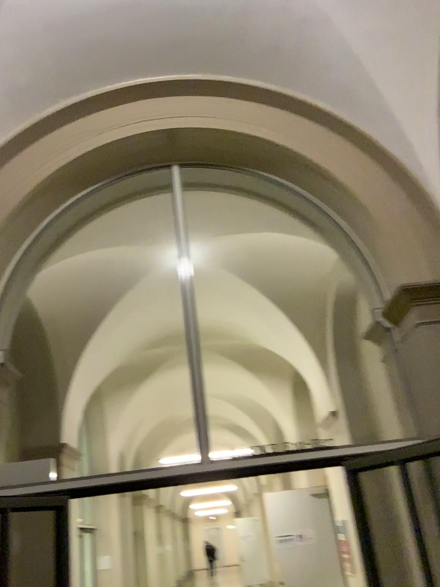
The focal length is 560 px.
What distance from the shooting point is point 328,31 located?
130 inches

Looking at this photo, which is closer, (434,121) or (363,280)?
(434,121)

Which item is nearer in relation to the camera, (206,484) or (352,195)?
(206,484)

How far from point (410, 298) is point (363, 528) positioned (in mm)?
1356

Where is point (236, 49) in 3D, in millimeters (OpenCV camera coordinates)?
(103, -1559, 3584)

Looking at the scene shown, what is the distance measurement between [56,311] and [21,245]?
859 millimetres

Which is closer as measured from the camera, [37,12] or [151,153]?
[37,12]

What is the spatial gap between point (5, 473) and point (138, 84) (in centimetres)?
261

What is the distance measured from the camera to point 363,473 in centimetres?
304

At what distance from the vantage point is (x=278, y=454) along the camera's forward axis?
3.33 metres

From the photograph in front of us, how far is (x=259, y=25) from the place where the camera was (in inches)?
134

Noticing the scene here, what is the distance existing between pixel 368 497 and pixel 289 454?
19.1 inches

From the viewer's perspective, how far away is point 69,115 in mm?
3761

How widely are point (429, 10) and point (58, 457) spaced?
3.38 metres

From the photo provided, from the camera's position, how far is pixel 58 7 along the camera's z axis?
313cm

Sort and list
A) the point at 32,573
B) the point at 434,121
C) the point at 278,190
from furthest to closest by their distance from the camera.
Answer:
the point at 278,190
the point at 434,121
the point at 32,573

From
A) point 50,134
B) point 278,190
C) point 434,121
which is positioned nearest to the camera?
point 434,121

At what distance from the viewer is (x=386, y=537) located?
10.2ft

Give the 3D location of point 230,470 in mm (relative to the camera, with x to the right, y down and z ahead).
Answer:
(63, 1037, 3323)

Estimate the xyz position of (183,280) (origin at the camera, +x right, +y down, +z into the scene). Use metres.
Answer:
(-0.25, -0.09, 3.79)

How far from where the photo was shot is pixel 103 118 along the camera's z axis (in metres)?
3.87

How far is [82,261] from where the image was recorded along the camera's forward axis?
4510mm

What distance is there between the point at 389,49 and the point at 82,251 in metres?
2.63
